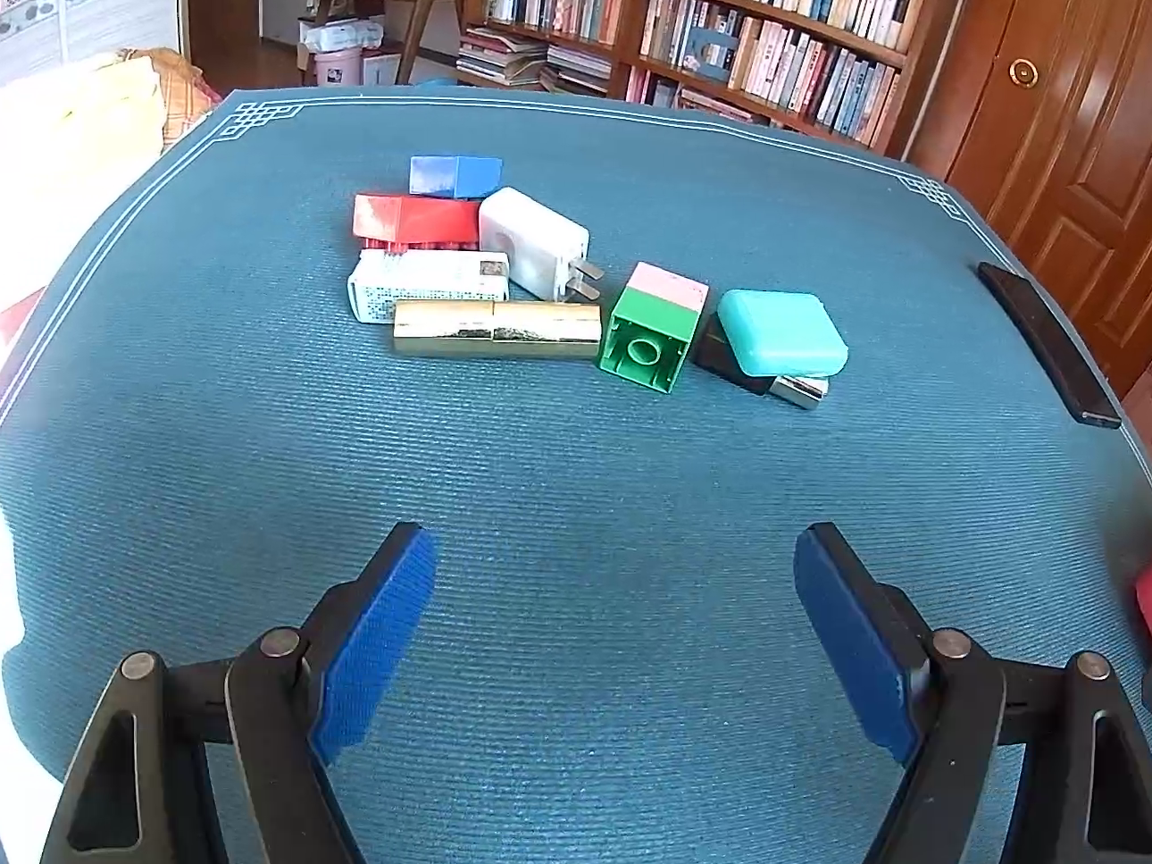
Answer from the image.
The black phone, as compared with the green brick seen at column 646, row 333, is found further to the right in the image.
Moving the teal case seen at column 780, row 333 over to the black phone requires a horizontal shift in the frame to the right.
